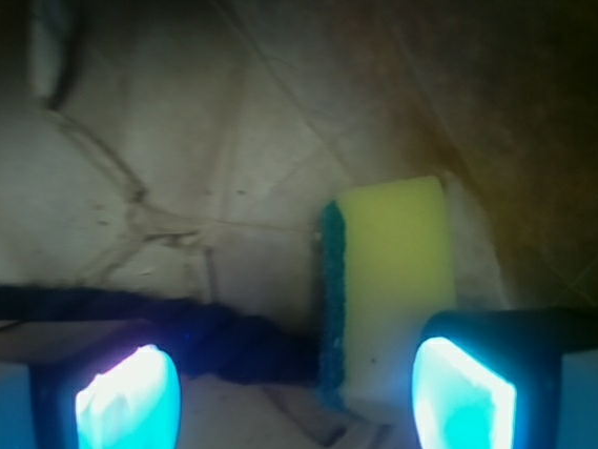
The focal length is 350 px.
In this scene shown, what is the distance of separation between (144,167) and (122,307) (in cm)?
3.8

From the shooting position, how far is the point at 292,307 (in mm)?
100

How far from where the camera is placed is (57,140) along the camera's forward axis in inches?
3.37

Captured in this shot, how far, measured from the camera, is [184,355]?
93 mm

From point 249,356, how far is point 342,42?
8.9cm

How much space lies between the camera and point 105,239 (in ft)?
0.291

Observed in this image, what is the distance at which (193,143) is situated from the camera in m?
0.092

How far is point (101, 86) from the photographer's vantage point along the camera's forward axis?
80mm

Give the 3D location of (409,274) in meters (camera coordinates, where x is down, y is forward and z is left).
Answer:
(0.012, 0.087, -0.027)

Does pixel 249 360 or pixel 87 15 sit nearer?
pixel 87 15

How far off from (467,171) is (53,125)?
108mm

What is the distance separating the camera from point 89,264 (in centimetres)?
8.8

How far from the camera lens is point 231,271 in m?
0.096

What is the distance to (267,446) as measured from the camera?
0.098m

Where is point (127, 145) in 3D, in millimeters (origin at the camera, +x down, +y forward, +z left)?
(-20, 85, 44)

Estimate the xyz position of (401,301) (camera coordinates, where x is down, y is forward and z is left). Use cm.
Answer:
(1.9, 8.6, -2.5)

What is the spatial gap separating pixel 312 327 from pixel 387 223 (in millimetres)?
38

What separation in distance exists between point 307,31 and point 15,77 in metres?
0.079

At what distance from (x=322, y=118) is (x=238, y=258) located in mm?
47
